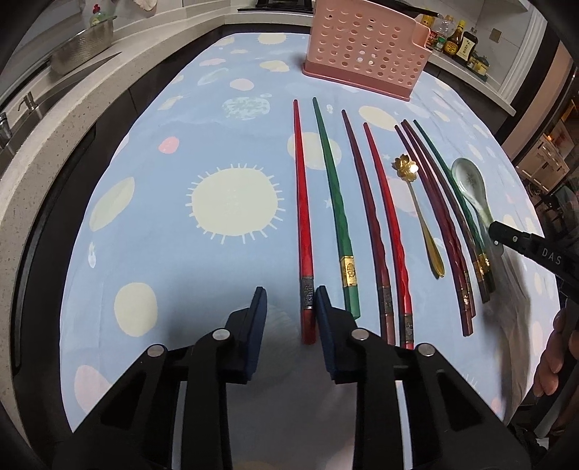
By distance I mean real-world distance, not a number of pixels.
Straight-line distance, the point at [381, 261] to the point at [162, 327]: 15 centimetres.
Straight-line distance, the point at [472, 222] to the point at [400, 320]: 14 centimetres.
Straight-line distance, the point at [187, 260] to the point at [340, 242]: 10 centimetres.
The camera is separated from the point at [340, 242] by 15 centimetres.
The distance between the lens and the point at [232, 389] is 10 centimetres.
